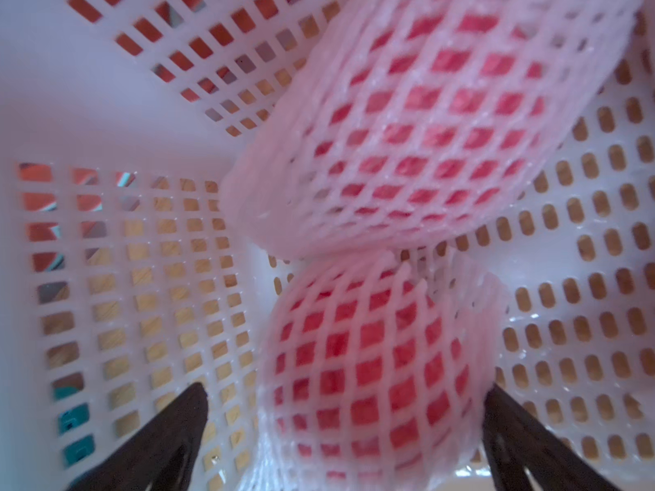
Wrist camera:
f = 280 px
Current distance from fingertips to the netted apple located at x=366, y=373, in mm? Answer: 17 mm.
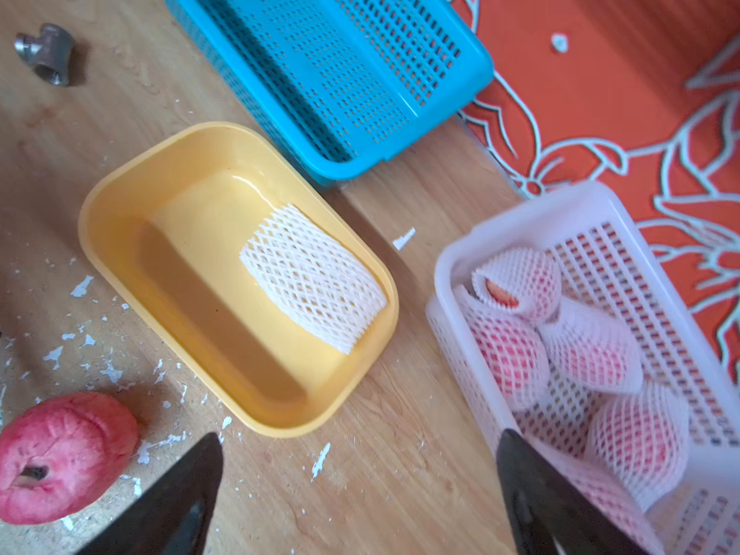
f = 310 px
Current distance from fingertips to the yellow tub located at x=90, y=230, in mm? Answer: 254 mm.
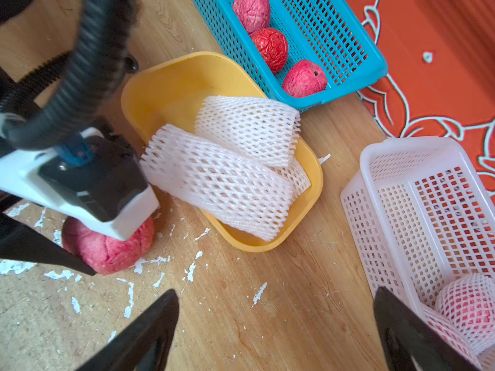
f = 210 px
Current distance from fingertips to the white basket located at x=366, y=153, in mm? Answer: 236 mm.
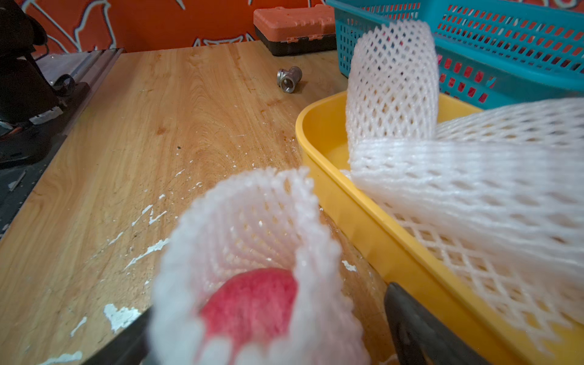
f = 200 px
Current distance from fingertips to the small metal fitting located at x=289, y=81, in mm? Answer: 323 mm.
